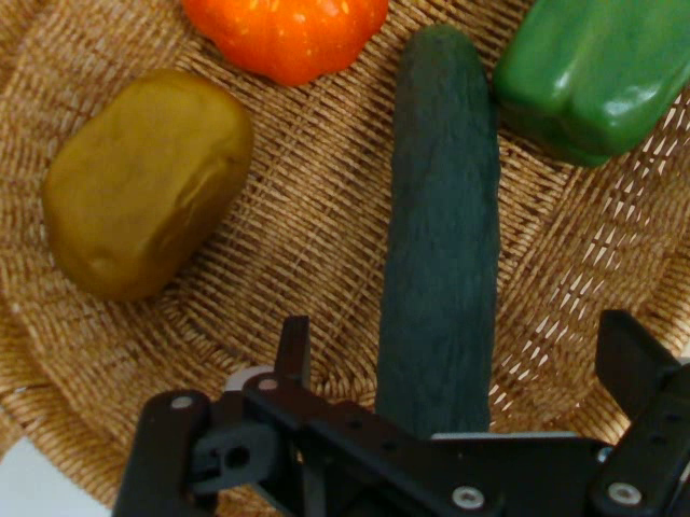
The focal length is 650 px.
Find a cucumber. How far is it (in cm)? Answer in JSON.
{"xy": [444, 242], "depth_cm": 21.4}
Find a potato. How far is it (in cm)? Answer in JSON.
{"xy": [145, 182], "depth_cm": 23.7}
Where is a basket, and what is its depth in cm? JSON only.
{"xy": [595, 239], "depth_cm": 26.9}
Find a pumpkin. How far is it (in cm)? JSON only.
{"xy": [291, 42], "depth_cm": 24.2}
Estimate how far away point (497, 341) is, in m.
0.274
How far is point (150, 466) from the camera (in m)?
0.109
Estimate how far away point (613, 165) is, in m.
0.274
